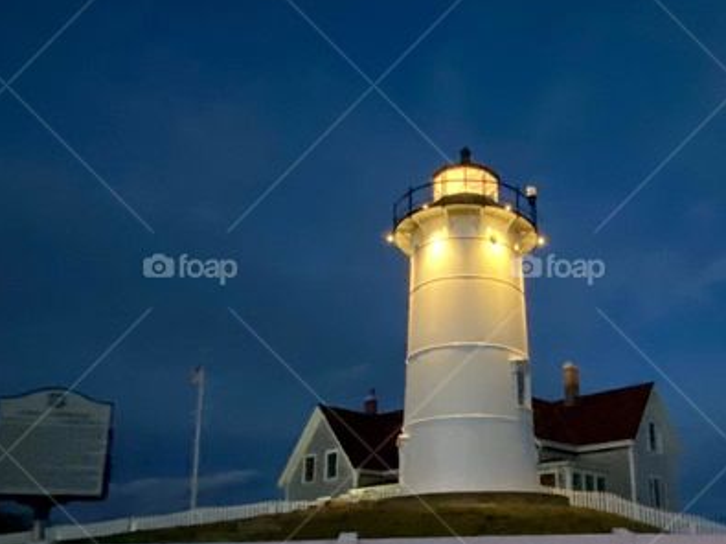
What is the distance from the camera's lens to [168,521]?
80.2 feet

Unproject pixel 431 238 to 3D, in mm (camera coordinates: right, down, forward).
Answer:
(2484, -1149, 27837)

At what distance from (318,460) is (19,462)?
28.6m

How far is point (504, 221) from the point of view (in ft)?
90.8

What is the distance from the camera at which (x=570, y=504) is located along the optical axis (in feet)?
79.7

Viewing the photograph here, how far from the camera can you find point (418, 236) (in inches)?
1128

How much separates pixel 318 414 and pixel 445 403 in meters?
10.8

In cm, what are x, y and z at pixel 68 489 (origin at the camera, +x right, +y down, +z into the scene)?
(-226, 174, 650)

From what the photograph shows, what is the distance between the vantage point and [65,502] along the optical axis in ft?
21.4

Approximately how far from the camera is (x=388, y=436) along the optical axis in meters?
34.4

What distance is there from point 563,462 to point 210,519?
45.0ft

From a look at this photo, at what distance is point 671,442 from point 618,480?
4332mm

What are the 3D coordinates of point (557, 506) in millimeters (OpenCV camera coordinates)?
(6147, 7456, 23406)

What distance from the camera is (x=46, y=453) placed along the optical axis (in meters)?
6.58

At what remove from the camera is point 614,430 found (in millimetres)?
30740

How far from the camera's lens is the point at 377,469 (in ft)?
106
